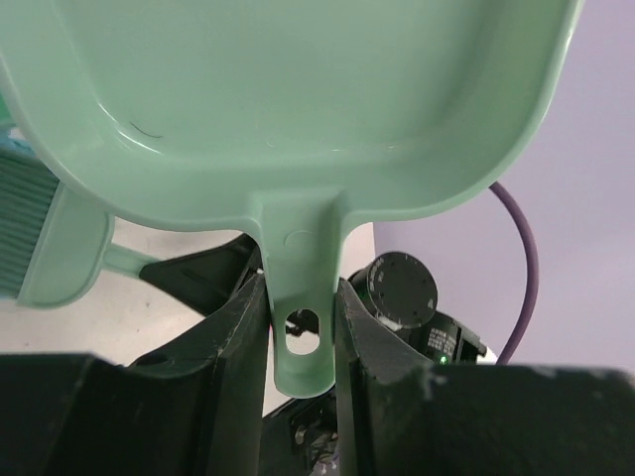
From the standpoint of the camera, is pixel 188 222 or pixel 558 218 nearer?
pixel 188 222

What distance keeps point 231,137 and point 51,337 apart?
36.0 cm

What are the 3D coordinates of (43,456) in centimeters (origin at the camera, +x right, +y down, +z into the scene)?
(-2.2, 1.8, 3.2)

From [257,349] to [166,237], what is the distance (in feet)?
1.341

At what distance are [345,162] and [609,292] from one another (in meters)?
0.771

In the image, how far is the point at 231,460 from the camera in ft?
0.270

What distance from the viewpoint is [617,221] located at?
2.206ft

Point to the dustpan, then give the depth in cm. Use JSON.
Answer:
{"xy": [298, 99], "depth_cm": 12.7}

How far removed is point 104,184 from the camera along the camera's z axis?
0.110 m

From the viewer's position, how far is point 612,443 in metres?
0.030

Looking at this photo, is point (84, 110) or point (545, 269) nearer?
point (84, 110)

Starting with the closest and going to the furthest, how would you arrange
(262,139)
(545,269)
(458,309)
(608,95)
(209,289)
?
(262,139) → (209,289) → (608,95) → (545,269) → (458,309)

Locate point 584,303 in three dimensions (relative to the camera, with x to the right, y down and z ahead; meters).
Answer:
(0.501, 0.114, 0.717)

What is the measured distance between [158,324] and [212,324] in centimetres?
41.5

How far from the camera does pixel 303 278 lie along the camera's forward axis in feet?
0.421

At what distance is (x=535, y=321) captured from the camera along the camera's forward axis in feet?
2.526

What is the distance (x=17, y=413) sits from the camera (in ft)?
0.102

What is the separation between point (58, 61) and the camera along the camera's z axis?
0.349ft
